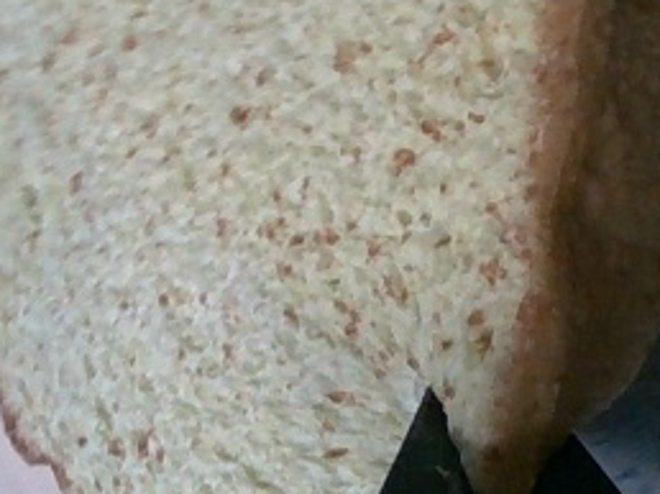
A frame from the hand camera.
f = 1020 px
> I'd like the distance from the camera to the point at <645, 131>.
85mm
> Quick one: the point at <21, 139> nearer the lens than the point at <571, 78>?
nope
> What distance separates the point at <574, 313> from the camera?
83mm
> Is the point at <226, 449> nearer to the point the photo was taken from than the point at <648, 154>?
nope
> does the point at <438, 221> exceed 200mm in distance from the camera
nope
